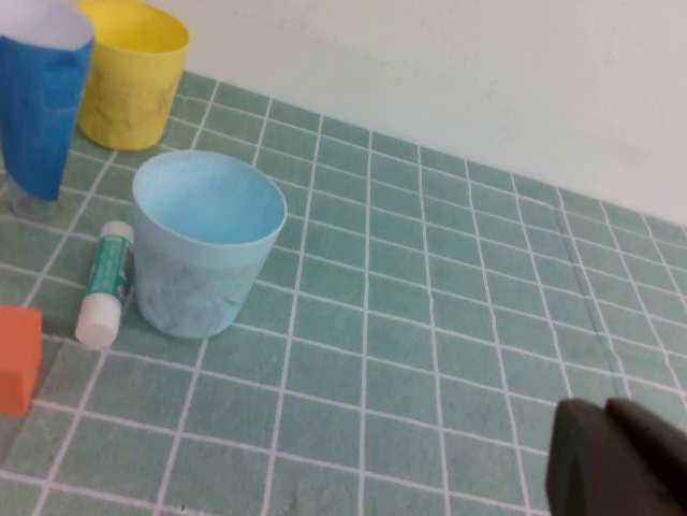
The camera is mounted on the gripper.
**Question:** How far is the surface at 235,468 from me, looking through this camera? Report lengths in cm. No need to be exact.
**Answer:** Looks like 32 centimetres.

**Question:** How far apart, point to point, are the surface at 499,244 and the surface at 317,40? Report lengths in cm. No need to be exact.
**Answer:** I'd say 23 centimetres.

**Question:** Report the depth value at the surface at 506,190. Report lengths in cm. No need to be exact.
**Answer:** Its depth is about 61 centimetres.

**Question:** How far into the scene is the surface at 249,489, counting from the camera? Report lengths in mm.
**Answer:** About 319 millimetres from the camera.

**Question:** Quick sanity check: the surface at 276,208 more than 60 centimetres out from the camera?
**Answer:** No

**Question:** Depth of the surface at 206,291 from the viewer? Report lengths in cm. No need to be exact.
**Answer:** Roughly 35 centimetres.

